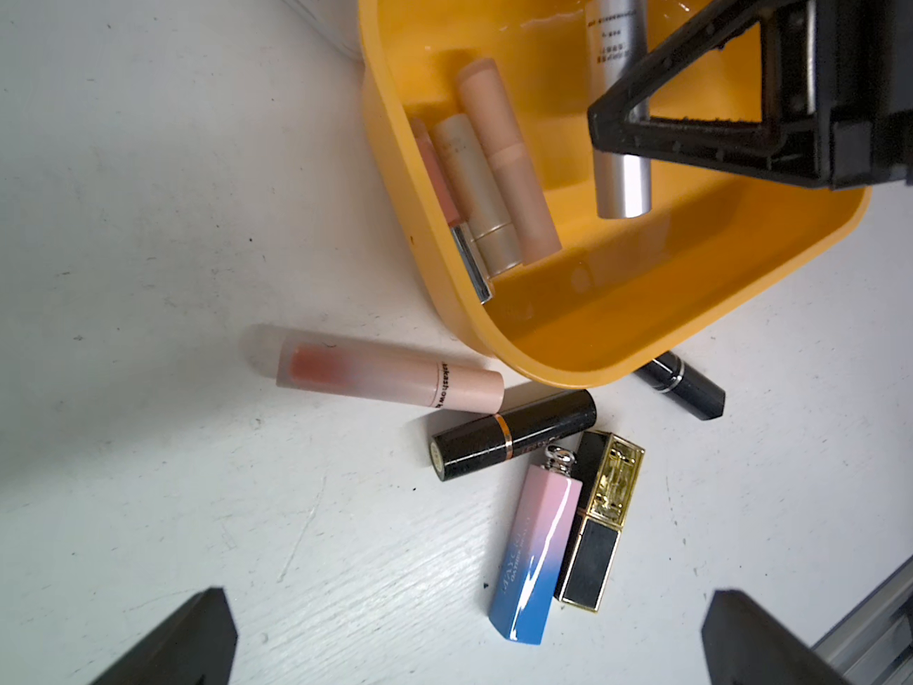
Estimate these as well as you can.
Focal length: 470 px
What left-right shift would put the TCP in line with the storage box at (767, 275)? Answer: right: 12.1 cm
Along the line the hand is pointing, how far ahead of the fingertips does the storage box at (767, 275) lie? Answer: about 13.0 cm
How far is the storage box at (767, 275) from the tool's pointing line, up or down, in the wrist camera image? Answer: up: 2.3 cm
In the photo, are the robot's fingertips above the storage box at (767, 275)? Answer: no
